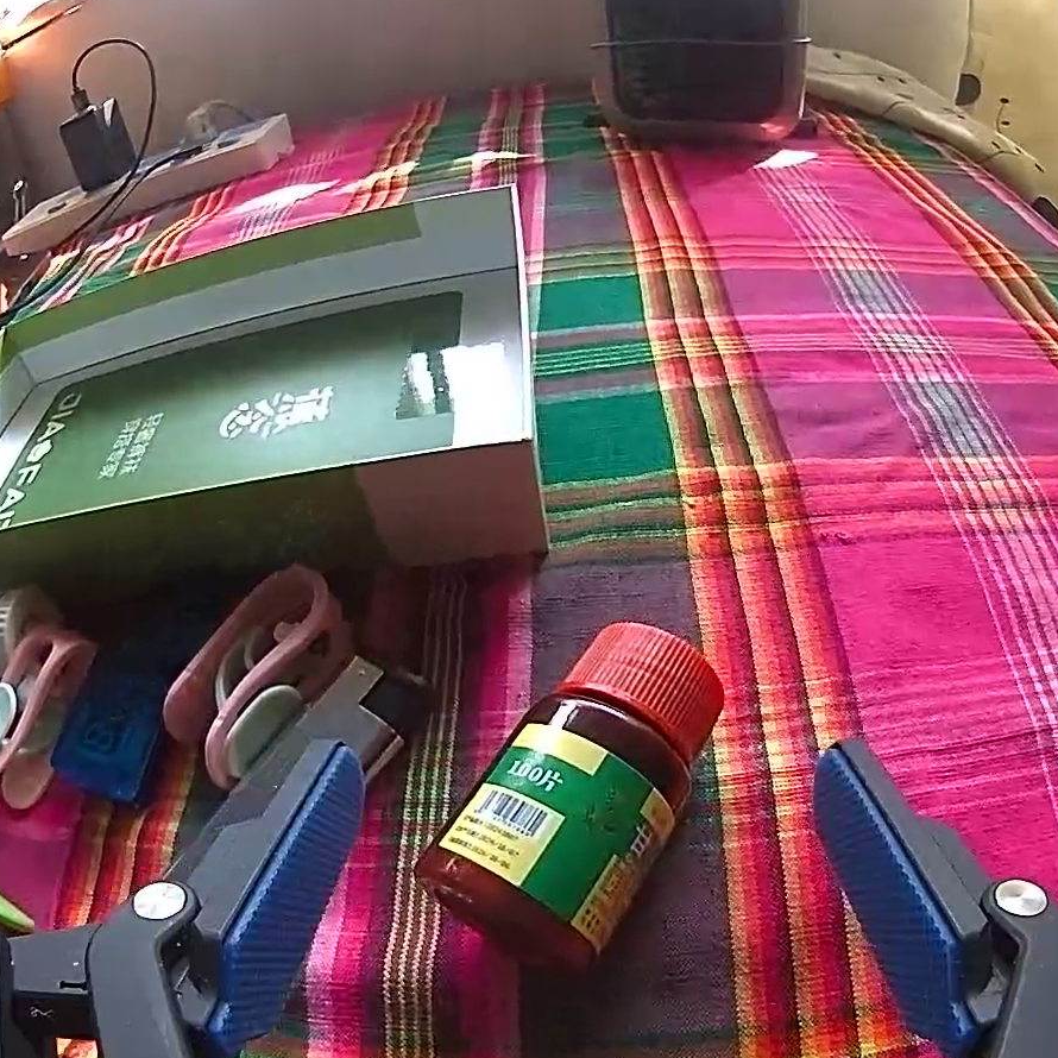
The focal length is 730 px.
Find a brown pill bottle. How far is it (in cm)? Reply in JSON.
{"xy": [542, 855], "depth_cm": 9.7}
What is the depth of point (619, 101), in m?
0.356
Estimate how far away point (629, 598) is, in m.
0.164
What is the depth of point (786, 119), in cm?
34.5
